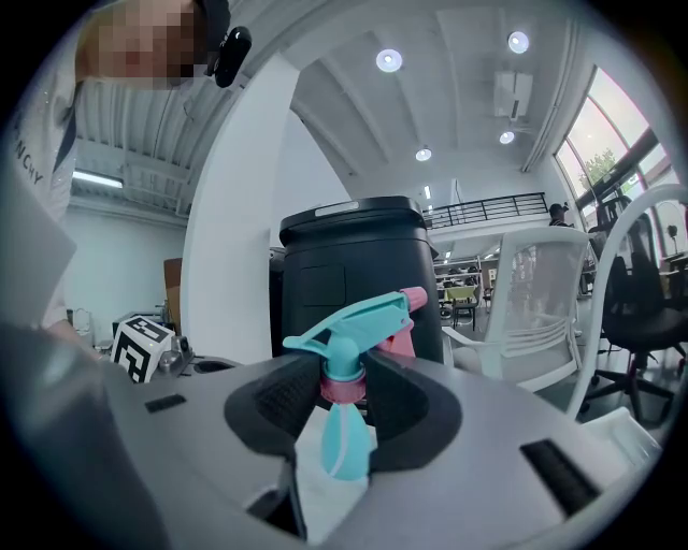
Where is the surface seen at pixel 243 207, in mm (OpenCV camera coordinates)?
(-309, -200, 438)

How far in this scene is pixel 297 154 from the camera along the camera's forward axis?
2027 millimetres

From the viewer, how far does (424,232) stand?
470mm

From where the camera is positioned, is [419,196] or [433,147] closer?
[433,147]

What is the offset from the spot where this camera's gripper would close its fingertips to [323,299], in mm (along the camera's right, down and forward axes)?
(-53, 28, 370)

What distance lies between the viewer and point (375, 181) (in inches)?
212.15

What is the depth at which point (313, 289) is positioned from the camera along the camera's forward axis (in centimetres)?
49.1

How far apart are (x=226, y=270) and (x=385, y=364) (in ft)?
1.512

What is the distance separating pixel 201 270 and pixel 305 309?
1.025 feet

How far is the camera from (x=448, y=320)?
3351 millimetres

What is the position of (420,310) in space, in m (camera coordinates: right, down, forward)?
(0.213, 0.107, 0.412)

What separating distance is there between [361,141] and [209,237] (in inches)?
215.44

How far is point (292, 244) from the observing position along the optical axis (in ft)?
1.816

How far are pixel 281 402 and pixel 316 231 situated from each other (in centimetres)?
49.0

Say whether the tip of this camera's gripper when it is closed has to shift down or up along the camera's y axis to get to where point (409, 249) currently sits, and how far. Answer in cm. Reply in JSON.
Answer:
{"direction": "up", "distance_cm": 11.8}

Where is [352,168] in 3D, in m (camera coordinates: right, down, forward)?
(0.311, -3.571, 4.989)

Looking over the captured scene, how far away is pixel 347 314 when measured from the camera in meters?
0.098

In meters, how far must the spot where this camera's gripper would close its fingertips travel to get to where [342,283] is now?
0.358

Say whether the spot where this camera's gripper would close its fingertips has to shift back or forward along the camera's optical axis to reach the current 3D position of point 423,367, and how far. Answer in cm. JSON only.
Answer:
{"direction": "back", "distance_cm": 4.2}

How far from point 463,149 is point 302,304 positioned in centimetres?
623.1

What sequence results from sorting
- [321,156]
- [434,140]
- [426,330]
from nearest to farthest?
[426,330], [321,156], [434,140]

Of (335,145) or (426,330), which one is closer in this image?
(426,330)

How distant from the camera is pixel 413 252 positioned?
1.455ft

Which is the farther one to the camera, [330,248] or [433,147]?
[433,147]

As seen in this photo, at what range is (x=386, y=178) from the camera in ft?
17.393

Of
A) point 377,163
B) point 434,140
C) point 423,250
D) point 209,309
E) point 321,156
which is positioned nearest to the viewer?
point 209,309

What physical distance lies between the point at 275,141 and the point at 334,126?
184.88 inches
